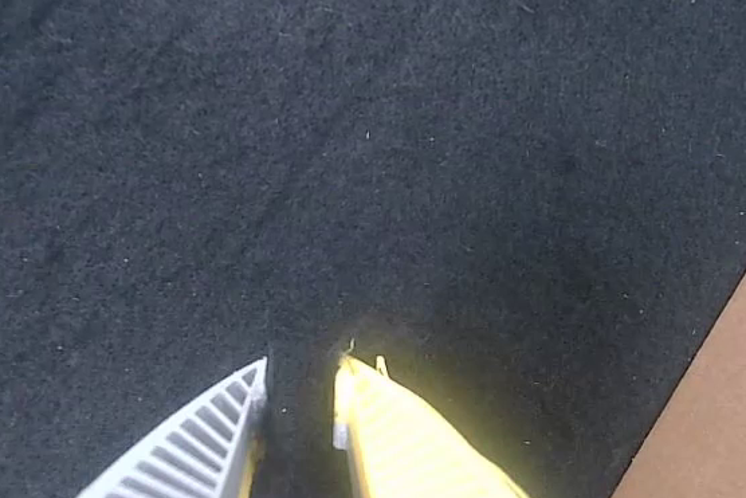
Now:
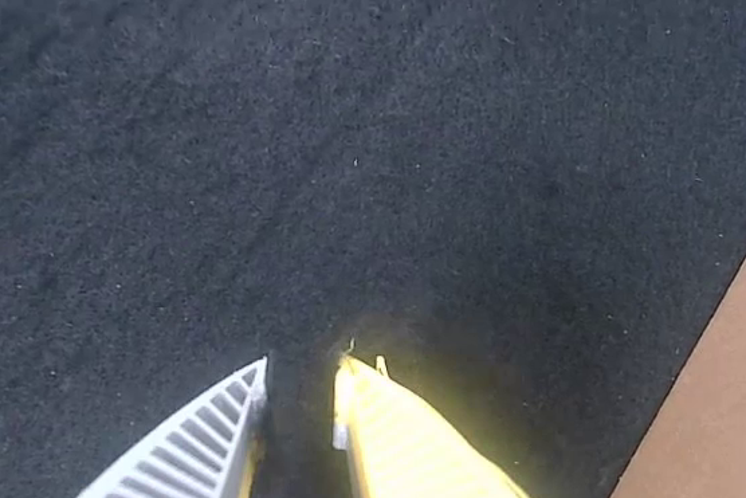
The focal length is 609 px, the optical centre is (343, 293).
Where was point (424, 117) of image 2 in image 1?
[439, 88]
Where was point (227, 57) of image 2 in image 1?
[236, 24]
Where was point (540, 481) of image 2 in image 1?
[551, 461]
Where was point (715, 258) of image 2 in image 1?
[735, 236]
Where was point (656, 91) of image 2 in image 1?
[679, 63]
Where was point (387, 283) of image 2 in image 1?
[398, 260]
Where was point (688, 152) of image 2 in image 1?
[711, 127]
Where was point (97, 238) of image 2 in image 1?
[103, 211]
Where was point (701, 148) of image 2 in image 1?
[723, 122]
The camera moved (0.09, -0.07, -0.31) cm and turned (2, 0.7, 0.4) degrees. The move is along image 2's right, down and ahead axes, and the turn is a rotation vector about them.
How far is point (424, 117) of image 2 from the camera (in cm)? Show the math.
In image 1: (439, 88)
Lens distortion: small
Corrected for the turn = (439, 88) rotated by (-2, -0.7, -0.4) degrees = (429, 111)
Disparity in y = 111 - 117 = -6 px, too small to triangulate
Depth ≈ 17.4 cm
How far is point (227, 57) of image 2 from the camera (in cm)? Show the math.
In image 1: (236, 24)
Lens distortion: small
Corrected for the turn = (236, 24) rotated by (-2, -0.7, -0.4) degrees = (228, 49)
Disparity in y = 49 - 57 = -8 px, too small to triangulate
Depth ≈ 16.2 cm
